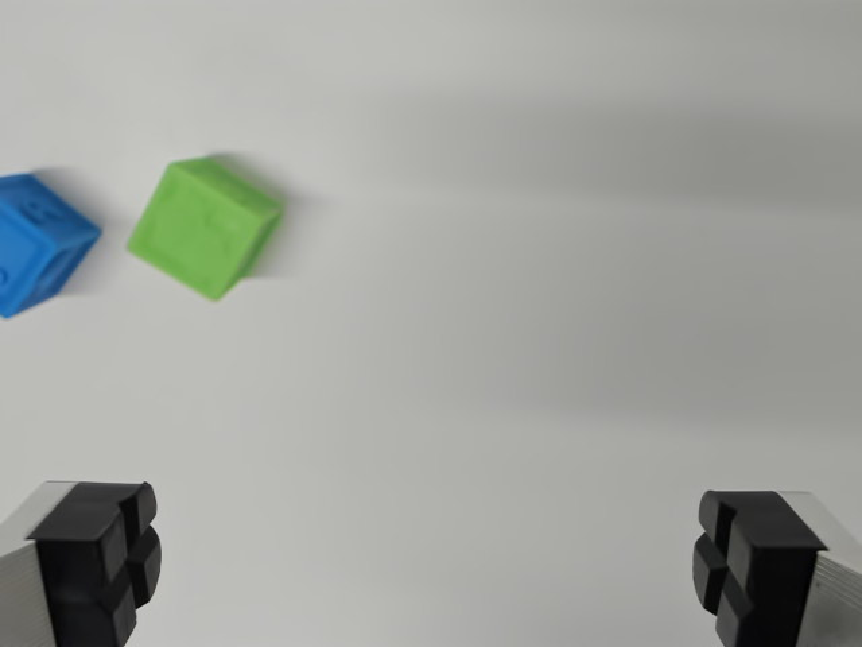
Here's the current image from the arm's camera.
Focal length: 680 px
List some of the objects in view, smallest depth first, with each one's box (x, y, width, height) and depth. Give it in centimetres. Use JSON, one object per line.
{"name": "green cube block", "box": [128, 158, 155, 141], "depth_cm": 36.5}
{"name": "blue cube block", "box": [0, 175, 101, 143], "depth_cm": 36.8}

